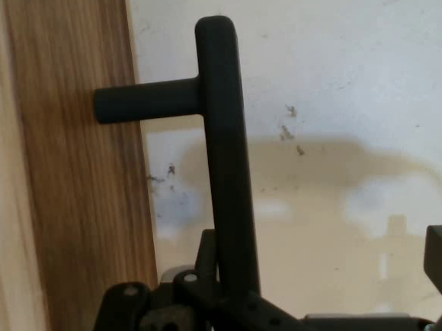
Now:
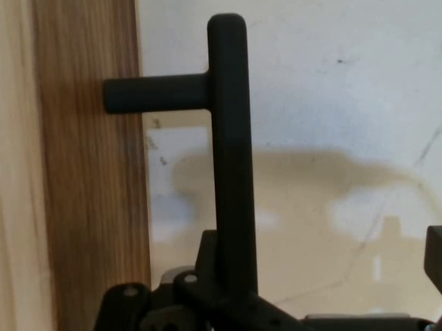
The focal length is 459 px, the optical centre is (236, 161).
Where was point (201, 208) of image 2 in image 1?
[344, 193]
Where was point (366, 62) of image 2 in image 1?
out of view
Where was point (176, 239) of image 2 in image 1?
[318, 225]
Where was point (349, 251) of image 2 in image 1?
out of view
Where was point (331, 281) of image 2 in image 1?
out of view
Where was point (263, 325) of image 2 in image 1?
on the gripper
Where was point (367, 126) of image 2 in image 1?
out of view
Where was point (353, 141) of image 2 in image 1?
out of view
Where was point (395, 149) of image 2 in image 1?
out of view
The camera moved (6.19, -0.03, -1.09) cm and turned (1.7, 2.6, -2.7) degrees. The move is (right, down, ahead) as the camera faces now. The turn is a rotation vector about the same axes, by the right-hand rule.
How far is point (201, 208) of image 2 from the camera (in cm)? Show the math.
Match in image 1: (344, 193)
Lens distortion: small
Corrected for the turn = (344, 193) rotated by (-1.7, -2.6, 2.7) degrees = (321, 211)
Shift in x = 321 - 201 = 120 px
Pixels from centre = 321 - 236 = 85 px
Depth = (focal length × move right - pixels from centre × move ahead) / shift = (459 × 6.19 - 85 × (-1.09)) / 120 = (2841.21 - (-92.65)) / 120 = 2933.86 / 120 = 24.4 cm
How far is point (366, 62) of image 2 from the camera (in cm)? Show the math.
Match in image 1: out of view, so can't triangulate
Estimated depth ≈ 23.4 cm
